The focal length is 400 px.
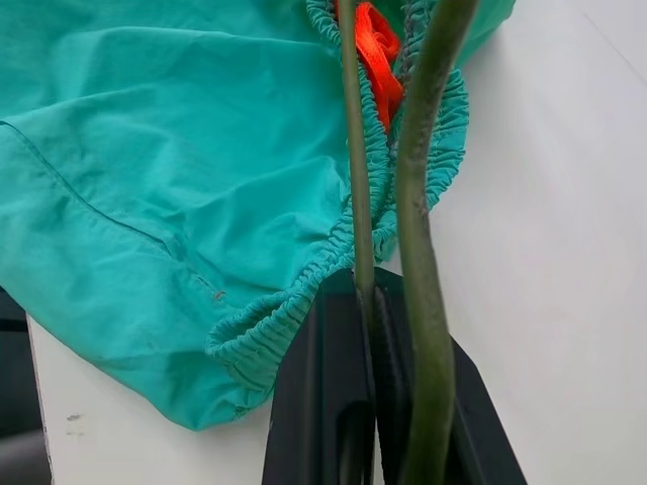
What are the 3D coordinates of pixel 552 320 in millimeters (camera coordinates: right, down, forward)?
(102, 34, 174)

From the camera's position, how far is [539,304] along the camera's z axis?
6.91 inches

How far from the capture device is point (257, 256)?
15.6 cm

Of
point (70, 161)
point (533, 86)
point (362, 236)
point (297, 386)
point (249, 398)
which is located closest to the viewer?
point (297, 386)

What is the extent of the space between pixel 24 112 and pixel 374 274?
0.564 feet

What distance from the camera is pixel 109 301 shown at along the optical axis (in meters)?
0.14

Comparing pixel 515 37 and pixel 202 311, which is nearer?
pixel 202 311

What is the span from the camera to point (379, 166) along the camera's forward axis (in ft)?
0.38

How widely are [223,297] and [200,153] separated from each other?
7.0cm

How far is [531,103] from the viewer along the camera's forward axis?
22.3 cm

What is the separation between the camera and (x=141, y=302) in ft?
0.45

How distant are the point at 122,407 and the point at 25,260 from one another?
0.202 ft

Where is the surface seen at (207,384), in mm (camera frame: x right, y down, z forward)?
(-35, 44, 122)

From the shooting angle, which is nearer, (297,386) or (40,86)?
(297,386)

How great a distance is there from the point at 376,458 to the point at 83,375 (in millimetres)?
126

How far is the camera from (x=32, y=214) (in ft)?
0.47

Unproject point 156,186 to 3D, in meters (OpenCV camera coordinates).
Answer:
(-0.068, -0.024, 0.165)

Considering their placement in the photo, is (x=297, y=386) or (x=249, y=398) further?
(x=249, y=398)

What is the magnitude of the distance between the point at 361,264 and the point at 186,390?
82 millimetres

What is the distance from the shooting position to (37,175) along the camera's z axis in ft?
0.50

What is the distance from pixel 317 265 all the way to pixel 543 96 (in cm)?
19.0

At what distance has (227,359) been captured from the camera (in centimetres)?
11.3

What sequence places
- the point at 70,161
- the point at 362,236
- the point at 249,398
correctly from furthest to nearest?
the point at 70,161 > the point at 249,398 > the point at 362,236
